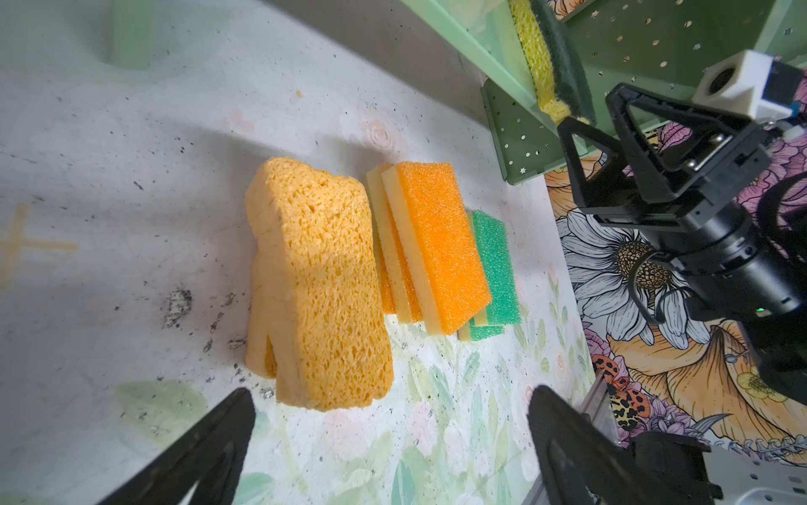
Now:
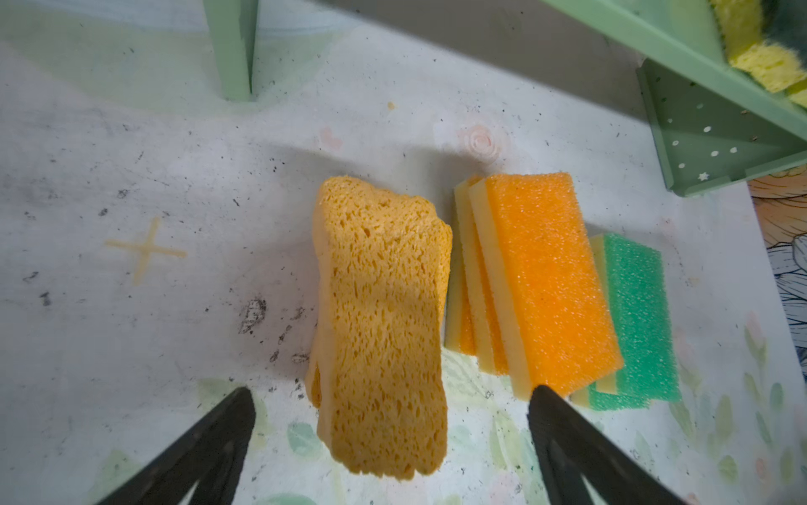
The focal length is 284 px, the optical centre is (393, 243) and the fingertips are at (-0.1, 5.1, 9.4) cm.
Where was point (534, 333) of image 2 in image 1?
[440, 282]
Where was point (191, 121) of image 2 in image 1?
[58, 85]
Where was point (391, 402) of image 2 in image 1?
[348, 348]
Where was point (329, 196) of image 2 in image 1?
[274, 175]
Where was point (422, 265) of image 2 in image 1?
[359, 235]
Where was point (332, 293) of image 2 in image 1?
[289, 263]
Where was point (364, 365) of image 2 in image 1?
[323, 323]
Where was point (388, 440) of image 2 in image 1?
[350, 379]
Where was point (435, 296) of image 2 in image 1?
[372, 260]
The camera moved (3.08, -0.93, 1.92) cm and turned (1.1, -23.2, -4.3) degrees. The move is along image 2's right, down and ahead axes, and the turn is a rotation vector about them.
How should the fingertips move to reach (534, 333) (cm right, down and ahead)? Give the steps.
Same point in image 1: (440, 282)
Lens distortion: small
Corrected for the turn = (440, 282) rotated by (-1.1, 23.2, 4.3) degrees = (571, 304)
Parallax in x = 571 - 534 = 37 px
Pixels from centre = 571 - 393 = 178 px
Depth = (focal length * move right - pixels from centre * move ahead) / parallax = (284 * 3.08 - 178 * 1.92) / 37 = (874.72 - 341.76) / 37 = 532.96 / 37 = 14.4 cm
Right of the camera ≈ 7.2 cm
Down from the camera ≈ 4.3 cm
Offset = (right, down, depth) - fingertips = (7.2, 4.3, 14.4) - (-0.1, 5.1, 9.4) = (7.3, -0.8, 5.0) cm
Would the fingertips close on that exact spot? no
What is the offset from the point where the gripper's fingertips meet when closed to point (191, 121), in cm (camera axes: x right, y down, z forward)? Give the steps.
Same point in image 1: (58, 85)
Lens distortion: small
Corrected for the turn = (58, 85) rotated by (-1.1, 23.2, 4.3) degrees = (261, 120)
Parallax in x = 261 - 191 = 70 px
Pixels from centre = 261 - 393 = -132 px
Depth = (focal length * move right - pixels from centre * move ahead) / parallax = (284 * 3.08 - (-132) * 1.92) / 70 = (874.72 - (-253.44)) / 70 = 1128.16 / 70 = 16.1 cm
Right of the camera ≈ -11.5 cm
Down from the camera ≈ -6.5 cm
Offset = (right, down, depth) - fingertips = (-11.5, -6.5, 16.1) - (-0.1, 5.1, 9.4) = (-11.4, -11.6, 6.7) cm
Would the fingertips close on that exact spot? no
